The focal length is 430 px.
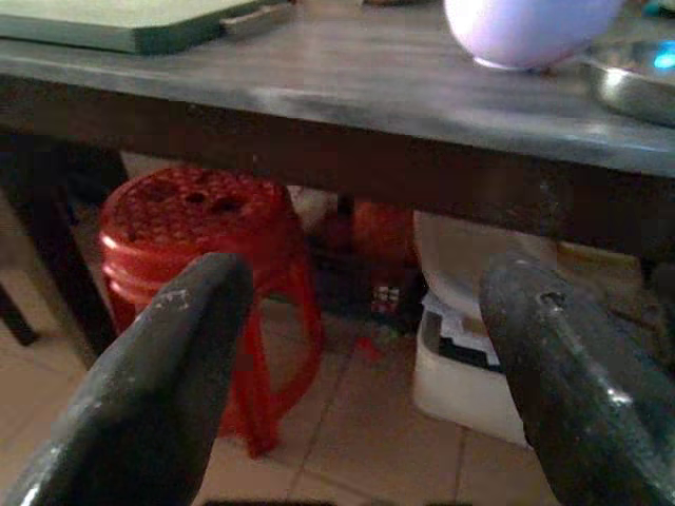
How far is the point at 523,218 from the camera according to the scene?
11.64 inches

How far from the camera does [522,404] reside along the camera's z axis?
0.08 m

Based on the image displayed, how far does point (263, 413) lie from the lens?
0.73 meters

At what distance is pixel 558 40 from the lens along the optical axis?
291mm

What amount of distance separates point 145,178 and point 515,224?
55.6 centimetres

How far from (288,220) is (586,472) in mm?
588

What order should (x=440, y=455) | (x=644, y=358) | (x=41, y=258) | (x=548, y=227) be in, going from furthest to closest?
1. (x=440, y=455)
2. (x=41, y=258)
3. (x=548, y=227)
4. (x=644, y=358)

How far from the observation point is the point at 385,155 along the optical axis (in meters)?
0.29

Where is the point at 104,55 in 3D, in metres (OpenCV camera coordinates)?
(-0.193, -0.163, 0.348)

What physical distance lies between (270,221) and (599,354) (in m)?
0.55

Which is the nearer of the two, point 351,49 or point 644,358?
point 644,358

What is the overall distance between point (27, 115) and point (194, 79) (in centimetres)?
22.1

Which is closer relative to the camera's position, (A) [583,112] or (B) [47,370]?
(A) [583,112]

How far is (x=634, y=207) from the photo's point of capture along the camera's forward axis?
0.26m

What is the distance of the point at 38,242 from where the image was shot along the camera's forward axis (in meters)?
0.60

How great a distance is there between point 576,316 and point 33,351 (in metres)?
1.18

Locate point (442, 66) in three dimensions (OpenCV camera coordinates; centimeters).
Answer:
(8.1, -14.9, 33.9)

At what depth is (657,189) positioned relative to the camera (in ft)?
0.80

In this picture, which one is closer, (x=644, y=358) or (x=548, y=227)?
(x=644, y=358)

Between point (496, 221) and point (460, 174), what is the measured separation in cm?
4.8

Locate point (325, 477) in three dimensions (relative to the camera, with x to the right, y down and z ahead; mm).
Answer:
(-27, 399, 767)

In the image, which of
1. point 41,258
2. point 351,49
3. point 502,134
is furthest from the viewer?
point 41,258

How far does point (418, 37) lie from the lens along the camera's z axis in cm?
42.7
